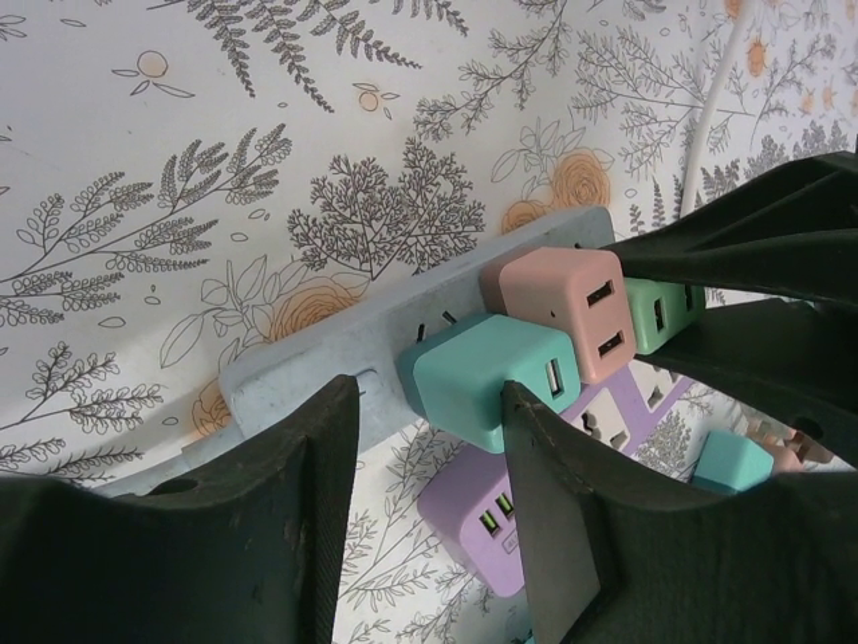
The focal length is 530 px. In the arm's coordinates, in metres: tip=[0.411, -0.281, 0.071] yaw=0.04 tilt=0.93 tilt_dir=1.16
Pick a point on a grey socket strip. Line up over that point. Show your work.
Grey socket strip: pixel (322, 362)
Spot straight below the gripper: (378, 373)
Error right in the image ≈ -0.020 m
Error up in the image ≈ 0.005 m
Image right, in the arm's axes = (cos(yaw), sin(yaw)) = (cos(0.04), sin(0.04)) = (0.999, 0.040)
Image up, in the arm's axes = (-sin(yaw), cos(yaw)) = (-0.040, 0.999)
Move = error right * image right + error up * image up = -0.020 * (0.999, 0.040) + 0.005 * (-0.040, 0.999) = (-0.020, 0.004) m
Goal = tip + move = (0.411, -0.281) + (-0.020, 0.004) = (0.391, -0.277) m
Distance to move = sqrt((-0.020)^2 + 0.004^2) = 0.02040 m
Lined up before the move (within 0.02 m)? 0.02040 >= 0.02, so no
